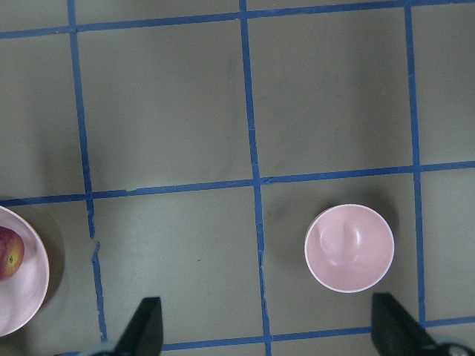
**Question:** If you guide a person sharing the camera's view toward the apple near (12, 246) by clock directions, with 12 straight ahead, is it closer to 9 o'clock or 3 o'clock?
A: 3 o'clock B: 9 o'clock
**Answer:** B

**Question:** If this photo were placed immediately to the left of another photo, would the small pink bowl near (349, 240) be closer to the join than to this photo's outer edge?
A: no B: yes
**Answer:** B

